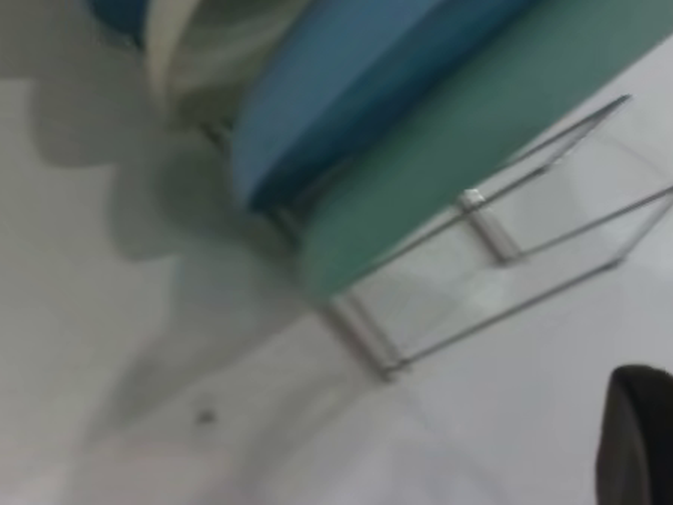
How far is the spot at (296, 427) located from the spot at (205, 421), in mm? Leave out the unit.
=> 36
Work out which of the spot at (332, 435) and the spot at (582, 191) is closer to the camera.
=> spot at (332, 435)
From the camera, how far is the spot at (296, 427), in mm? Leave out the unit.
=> 349
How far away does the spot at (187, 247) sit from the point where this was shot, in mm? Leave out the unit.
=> 349
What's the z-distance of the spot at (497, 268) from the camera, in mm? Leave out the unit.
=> 417
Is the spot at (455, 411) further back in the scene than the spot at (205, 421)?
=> Yes.
